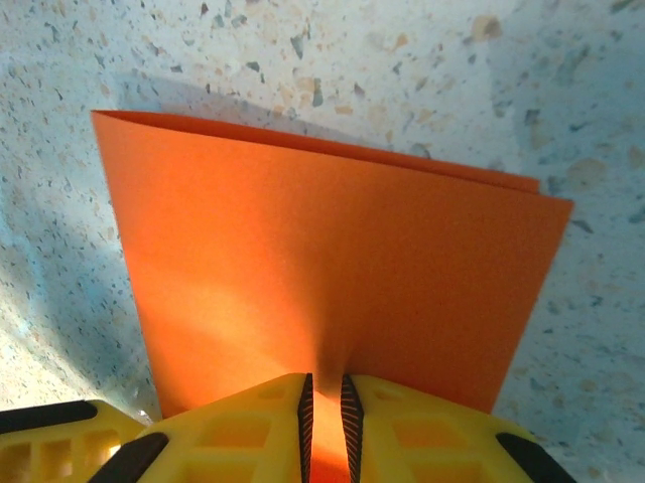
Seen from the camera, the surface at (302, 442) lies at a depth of 78 mm.
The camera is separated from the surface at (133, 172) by 96 mm.
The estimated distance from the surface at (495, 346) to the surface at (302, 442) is 41 mm.
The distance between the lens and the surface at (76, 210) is 124 mm.
